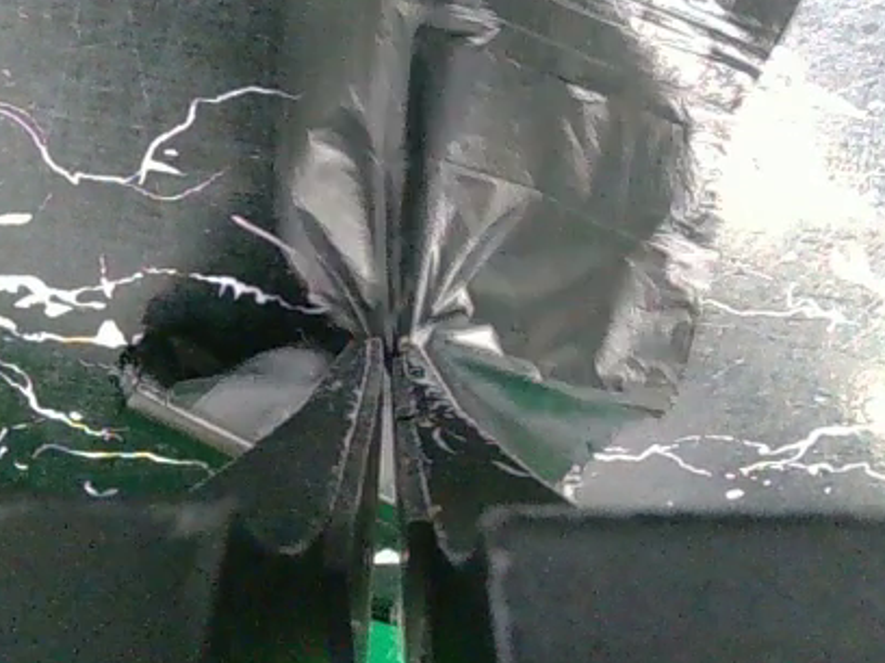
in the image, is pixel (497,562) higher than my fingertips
No.
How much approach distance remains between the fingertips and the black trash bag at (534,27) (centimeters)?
About 7.6 centimeters.
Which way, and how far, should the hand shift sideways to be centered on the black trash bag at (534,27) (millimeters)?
32 millimeters to the right.
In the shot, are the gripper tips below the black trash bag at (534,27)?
Yes.
